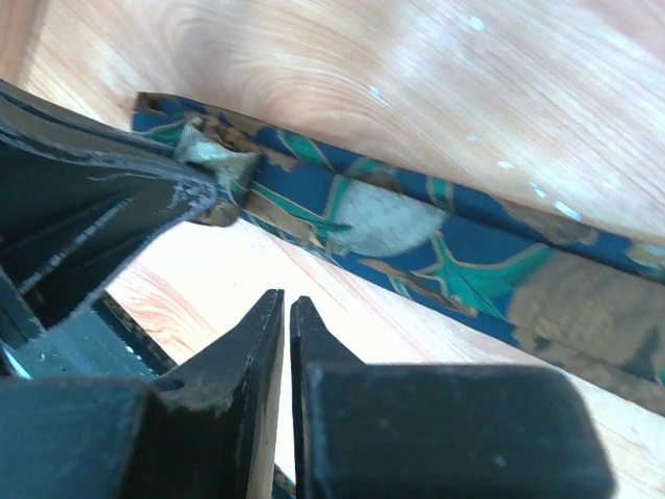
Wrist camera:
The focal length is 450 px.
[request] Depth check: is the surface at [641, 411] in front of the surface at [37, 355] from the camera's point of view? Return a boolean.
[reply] true
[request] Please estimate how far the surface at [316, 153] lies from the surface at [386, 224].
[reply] ~4.0 cm
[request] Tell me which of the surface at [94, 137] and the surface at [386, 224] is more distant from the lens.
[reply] the surface at [386, 224]
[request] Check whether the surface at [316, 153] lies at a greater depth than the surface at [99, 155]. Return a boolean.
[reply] true
